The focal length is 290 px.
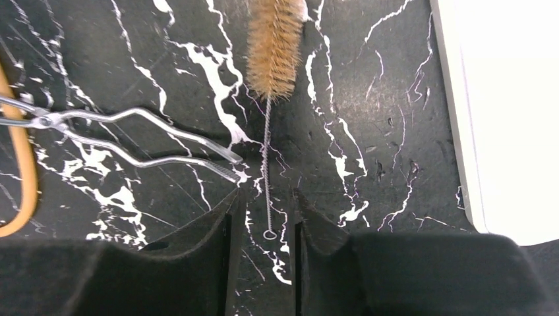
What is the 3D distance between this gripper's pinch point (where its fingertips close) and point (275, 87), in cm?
5.6

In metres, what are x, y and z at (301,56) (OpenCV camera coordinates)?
(0.012, -0.057, 0.156)

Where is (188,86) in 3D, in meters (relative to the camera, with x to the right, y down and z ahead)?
(-0.053, -0.043, 0.164)

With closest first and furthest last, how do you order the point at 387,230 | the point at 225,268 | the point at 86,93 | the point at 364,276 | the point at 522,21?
1. the point at 364,276
2. the point at 225,268
3. the point at 522,21
4. the point at 86,93
5. the point at 387,230

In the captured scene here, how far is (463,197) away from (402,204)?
0.131 feet

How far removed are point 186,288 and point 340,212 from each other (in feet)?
0.520

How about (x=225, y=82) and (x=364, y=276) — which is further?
(x=225, y=82)

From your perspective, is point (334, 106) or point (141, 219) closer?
point (334, 106)

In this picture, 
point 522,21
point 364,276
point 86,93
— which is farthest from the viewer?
point 86,93

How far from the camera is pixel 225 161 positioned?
185 mm

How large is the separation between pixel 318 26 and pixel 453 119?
0.307 ft

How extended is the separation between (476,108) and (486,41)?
0.034 meters

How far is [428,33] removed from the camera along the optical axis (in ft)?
0.483

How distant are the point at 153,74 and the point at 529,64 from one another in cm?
19.8

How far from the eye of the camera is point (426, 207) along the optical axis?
19.6 centimetres

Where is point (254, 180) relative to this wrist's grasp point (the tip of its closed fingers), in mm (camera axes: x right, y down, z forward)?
(-9, -5, 42)

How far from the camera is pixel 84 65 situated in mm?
161

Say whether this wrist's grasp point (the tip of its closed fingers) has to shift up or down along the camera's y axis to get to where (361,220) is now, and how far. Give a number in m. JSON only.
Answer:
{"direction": "down", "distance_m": 0.025}

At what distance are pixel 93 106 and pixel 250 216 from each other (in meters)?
0.122

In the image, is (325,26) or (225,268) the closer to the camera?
(225,268)

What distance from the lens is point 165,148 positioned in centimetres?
18.3

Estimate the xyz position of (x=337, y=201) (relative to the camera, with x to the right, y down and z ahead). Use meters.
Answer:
(0.039, 0.028, 0.196)

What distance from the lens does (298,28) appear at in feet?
0.480

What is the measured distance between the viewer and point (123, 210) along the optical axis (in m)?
0.207

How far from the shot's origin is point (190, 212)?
0.205 meters

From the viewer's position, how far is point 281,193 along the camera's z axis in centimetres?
19.5

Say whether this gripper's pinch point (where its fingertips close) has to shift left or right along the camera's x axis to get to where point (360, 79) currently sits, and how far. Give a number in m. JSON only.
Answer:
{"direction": "right", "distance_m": 0.053}
